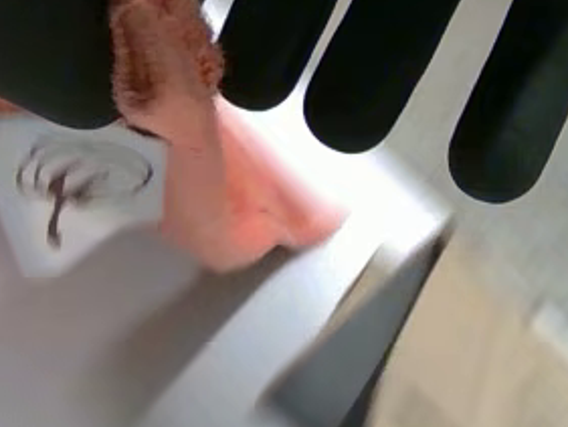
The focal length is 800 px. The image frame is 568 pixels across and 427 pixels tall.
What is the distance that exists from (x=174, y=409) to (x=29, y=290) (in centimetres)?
6.3

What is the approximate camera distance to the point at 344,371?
0.290m

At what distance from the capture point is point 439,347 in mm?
270

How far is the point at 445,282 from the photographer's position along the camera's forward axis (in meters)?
0.300

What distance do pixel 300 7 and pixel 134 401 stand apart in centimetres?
17.0

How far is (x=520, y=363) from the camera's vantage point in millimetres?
291

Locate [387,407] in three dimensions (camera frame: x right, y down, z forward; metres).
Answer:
(0.029, 0.056, 0.235)

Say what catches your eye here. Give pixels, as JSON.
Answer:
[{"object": "white label", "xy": [69, 187]}]

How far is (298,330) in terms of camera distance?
1.113 ft

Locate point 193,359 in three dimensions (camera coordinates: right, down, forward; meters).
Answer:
(-0.033, 0.052, 0.290)

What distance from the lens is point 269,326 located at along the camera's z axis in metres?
0.329

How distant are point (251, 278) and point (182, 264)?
1.44 inches

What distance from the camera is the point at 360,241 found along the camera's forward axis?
0.427 m

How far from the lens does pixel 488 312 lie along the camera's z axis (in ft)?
0.993
